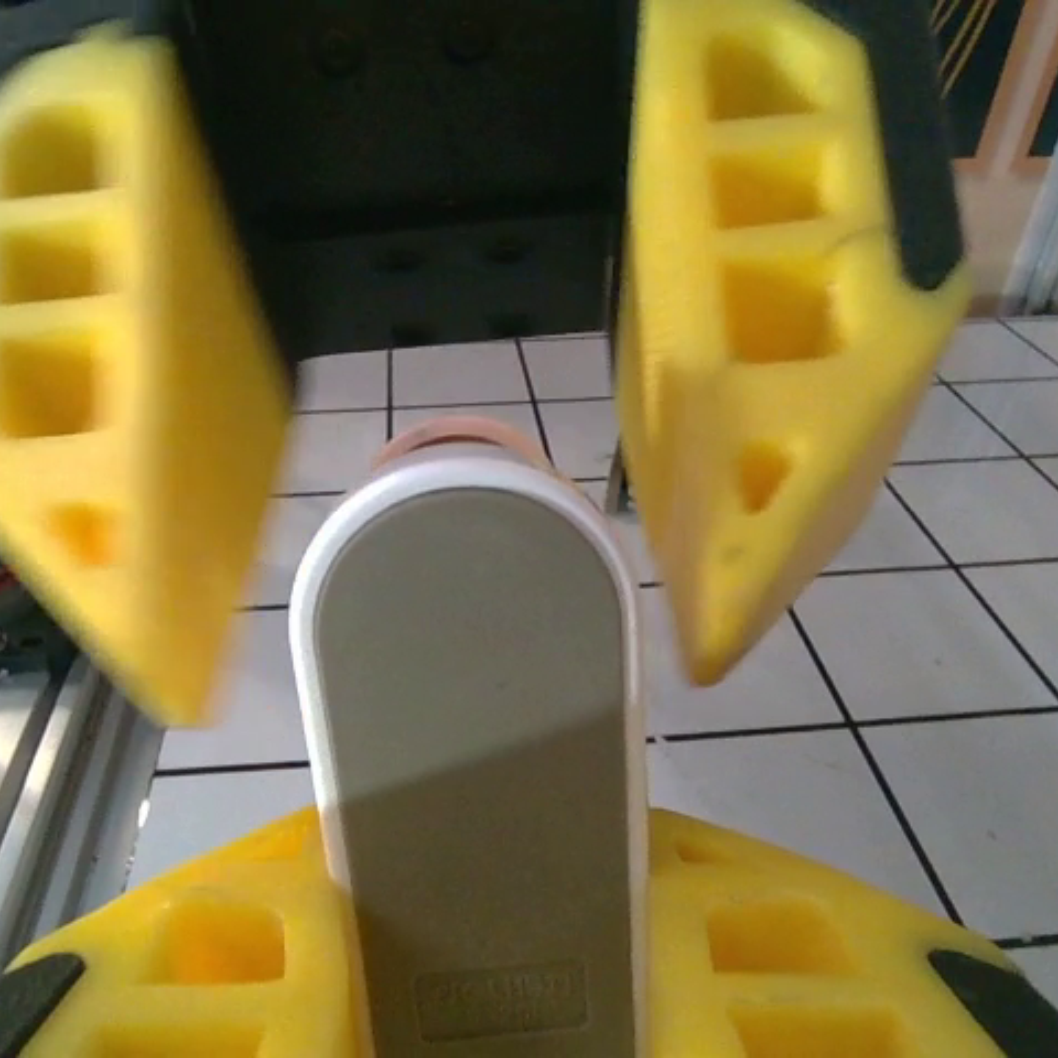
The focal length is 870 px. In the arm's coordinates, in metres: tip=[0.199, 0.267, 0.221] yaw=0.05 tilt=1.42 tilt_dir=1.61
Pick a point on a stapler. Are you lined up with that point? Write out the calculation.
Stapler: pixel (468, 728)
Going straight down, the gripper lands at: (496, 859)
Gap right in the picture ≈ -0.004 m
Gap up in the picture ≈ -0.011 m, ignoring height (the point only appears above the landing spot because of the viewpoint)
Picture right, in the arm's axes = (cos(yaw), sin(yaw)) = (cos(0.05), sin(0.05)) = (0.999, 0.050)
Picture up, in the arm's axes = (-sin(yaw), cos(yaw)) = (-0.050, 0.999)
Move = gap right * picture right + gap up * picture up = -0.004 * (0.999, 0.050) + (-0.011) * (-0.050, 0.999) = (-0.003, -0.011) m
Target = tip + move = (0.199, 0.267) + (-0.003, -0.011) = (0.196, 0.256) m
Distance to move = sqrt((-0.003)^2 + (-0.011)^2) = 0.011 m
Lined up (within 0.02 m)? 0.011 < 0.02, so yes
